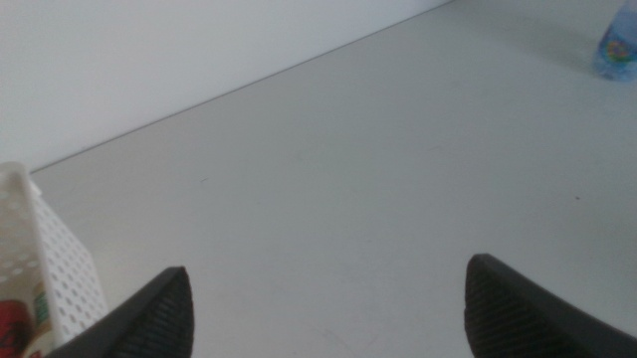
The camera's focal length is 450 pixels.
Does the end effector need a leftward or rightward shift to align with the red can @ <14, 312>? Left.
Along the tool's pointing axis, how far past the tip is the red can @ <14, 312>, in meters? 0.248 meters.
